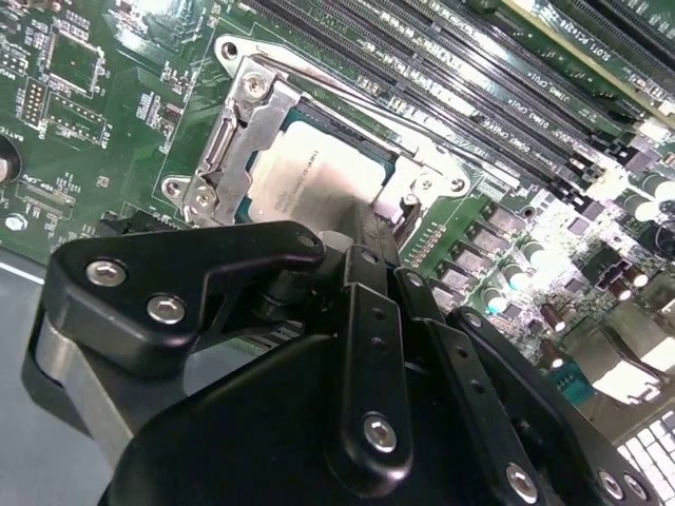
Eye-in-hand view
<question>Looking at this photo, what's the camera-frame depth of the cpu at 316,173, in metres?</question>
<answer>Approximately 0.153 metres.</answer>
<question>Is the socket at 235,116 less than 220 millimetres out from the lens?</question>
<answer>yes</answer>
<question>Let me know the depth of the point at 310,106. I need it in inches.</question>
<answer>5.7 inches or so.</answer>
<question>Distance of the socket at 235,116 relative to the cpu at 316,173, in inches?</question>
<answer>About 1.4 inches, straight-line.</answer>
